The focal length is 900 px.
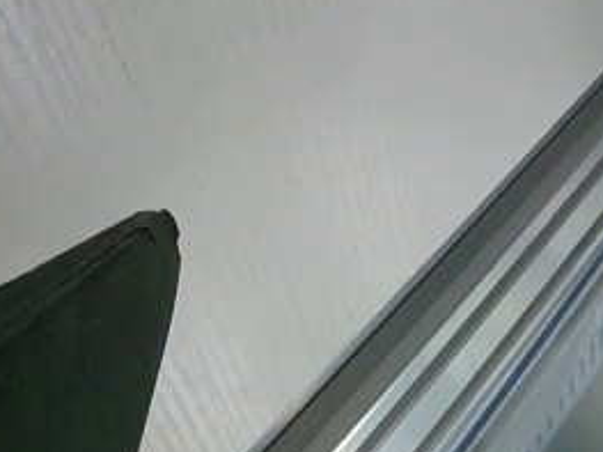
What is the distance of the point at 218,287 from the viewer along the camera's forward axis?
25.0cm

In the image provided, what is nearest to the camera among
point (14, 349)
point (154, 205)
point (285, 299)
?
point (14, 349)

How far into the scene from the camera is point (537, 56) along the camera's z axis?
34.2 cm

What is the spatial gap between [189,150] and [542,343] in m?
0.24

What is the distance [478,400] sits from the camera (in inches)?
14.81

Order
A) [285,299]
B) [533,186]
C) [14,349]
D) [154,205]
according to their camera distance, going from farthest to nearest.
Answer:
[533,186]
[285,299]
[154,205]
[14,349]

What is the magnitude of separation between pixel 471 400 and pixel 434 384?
0.03 m

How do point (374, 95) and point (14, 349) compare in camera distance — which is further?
point (374, 95)

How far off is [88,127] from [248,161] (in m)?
0.05

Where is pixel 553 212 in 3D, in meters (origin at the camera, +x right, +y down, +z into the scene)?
(0.111, -0.006, 0.387)

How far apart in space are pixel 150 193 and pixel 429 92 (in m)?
0.11

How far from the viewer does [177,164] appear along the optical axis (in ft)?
0.74

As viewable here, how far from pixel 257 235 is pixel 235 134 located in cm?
3.2

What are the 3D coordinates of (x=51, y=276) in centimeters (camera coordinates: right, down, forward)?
(-3.1, 0.6, 11.9)

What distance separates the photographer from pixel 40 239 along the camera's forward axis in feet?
0.68

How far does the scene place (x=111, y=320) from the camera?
127mm

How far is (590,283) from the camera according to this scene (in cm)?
43.2

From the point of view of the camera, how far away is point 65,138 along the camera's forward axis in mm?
202

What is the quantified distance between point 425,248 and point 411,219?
0.02m

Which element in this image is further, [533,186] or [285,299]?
[533,186]

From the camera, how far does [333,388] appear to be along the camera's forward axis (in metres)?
0.30

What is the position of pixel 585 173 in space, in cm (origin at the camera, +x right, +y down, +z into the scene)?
(13.1, -2.4, 40.1)
